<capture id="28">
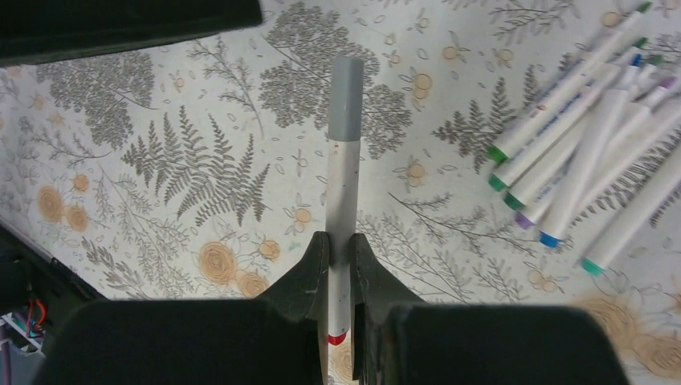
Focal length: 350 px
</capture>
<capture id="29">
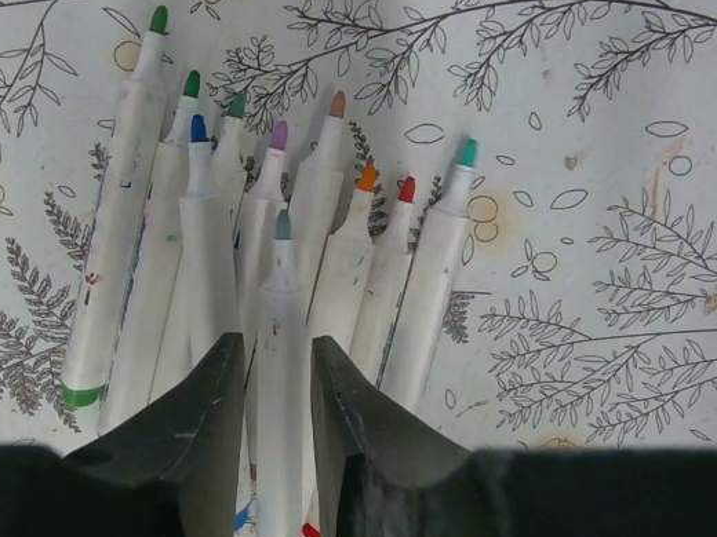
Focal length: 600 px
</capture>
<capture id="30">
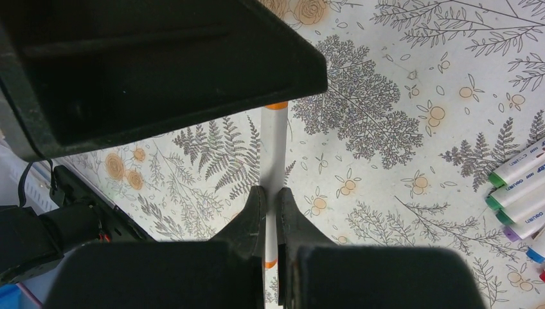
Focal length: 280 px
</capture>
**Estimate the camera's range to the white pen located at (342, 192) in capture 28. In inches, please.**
5.3 in

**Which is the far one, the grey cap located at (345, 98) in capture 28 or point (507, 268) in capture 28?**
Point (507, 268) in capture 28

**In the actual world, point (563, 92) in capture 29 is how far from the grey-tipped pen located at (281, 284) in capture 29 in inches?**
3.7 in

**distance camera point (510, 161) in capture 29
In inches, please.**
6.8 in

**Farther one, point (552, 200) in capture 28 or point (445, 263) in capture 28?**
Point (445, 263) in capture 28

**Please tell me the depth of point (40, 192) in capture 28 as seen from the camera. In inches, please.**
14.5 in

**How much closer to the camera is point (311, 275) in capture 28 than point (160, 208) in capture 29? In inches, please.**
2.3 in

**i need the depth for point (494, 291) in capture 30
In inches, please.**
9.3 in

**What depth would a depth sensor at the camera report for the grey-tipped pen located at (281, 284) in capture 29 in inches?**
5.9 in

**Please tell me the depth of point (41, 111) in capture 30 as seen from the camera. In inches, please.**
2.5 in

